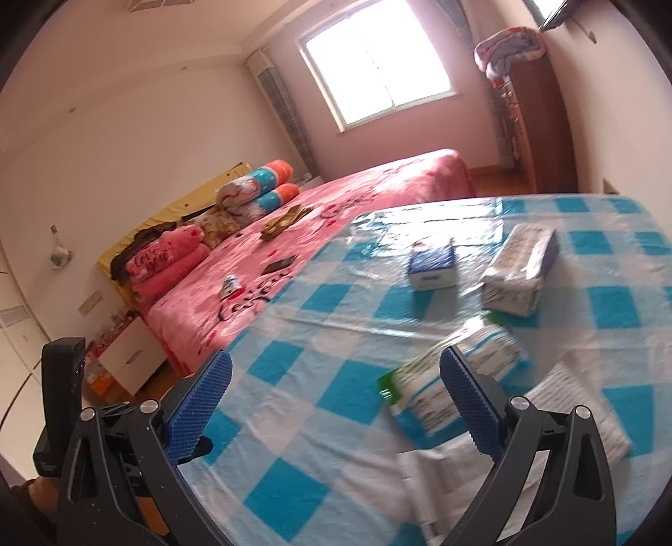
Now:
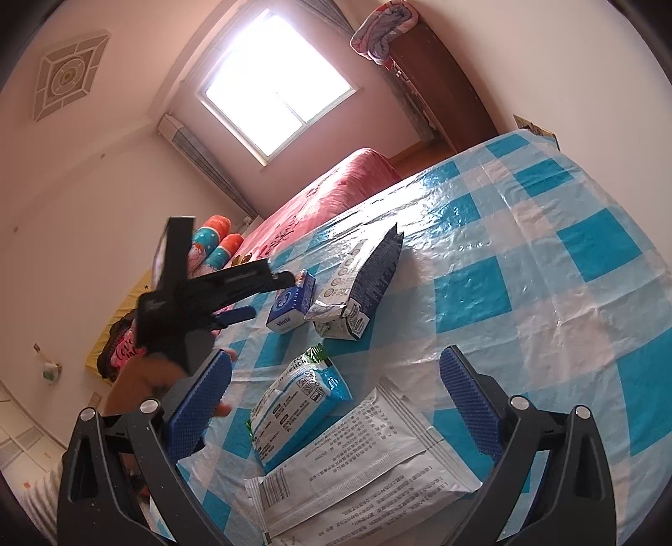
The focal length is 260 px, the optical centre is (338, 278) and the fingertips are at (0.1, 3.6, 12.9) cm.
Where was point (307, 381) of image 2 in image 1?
[507, 342]
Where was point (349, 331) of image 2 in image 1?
[529, 305]
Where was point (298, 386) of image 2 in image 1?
[498, 345]
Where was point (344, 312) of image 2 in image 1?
[536, 286]
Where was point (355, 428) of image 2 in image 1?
[560, 393]
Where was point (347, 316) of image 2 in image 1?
[536, 292]
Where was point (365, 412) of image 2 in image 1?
[563, 380]
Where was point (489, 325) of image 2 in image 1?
[631, 332]
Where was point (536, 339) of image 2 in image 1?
[655, 350]
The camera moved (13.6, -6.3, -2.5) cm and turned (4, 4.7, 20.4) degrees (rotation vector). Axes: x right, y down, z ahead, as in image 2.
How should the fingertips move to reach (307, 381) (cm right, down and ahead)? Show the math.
In image 1: (507, 342)
Lens distortion: too large to triangulate
Estimated depth ≈ 17.9 cm
Right of the camera ≈ -2.3 cm
Down from the camera ≈ 7.6 cm
Offset = (right, down, depth) − fingertips = (-2.3, 7.6, 17.9) − (0.1, 3.6, 12.9) = (-2.4, 4.0, 5.0) cm
Between the fingers? no
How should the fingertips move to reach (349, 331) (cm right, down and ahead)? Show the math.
In image 1: (529, 305)
Lens distortion: too large to triangulate
Estimated depth ≈ 20.9 cm
Right of the camera = (x − centre x) × depth ÷ focal length = (349 − 338) × 20.9 ÷ 260 = 0.9 cm
Down from the camera = (y − centre y) × depth ÷ focal length = (331 − 278) × 20.9 ÷ 260 = 4.3 cm
Offset = (right, down, depth) − fingertips = (0.9, 4.3, 20.9) − (0.1, 3.6, 12.9) = (0.8, 0.7, 8.0) cm
Between the fingers? no
